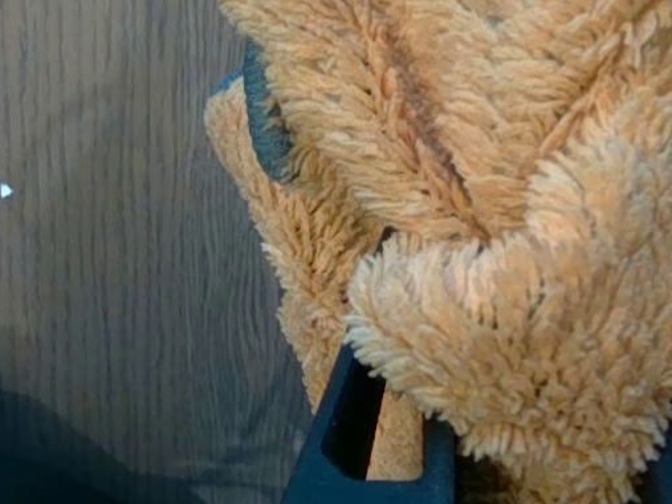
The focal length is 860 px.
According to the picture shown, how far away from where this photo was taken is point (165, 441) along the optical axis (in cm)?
53.6

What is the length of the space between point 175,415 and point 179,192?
144 millimetres

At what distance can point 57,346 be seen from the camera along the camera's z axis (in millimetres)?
517

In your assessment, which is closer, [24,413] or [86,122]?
[86,122]

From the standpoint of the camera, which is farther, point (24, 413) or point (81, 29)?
point (24, 413)

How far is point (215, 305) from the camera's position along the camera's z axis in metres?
0.492

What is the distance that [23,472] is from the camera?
490 mm

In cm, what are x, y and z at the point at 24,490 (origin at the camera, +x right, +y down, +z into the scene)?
(-16.4, 12.6, 47.8)

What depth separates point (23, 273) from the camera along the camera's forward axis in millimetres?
499

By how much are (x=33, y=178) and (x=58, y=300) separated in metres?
0.073

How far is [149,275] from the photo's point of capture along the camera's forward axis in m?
0.489

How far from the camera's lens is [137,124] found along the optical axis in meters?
0.452

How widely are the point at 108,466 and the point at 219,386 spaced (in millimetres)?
97

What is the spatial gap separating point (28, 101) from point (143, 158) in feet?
0.205

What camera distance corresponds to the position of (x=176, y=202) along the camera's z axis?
1.534 ft

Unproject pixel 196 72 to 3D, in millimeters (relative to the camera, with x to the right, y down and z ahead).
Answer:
(-68, -90, 436)

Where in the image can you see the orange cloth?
(488, 70)
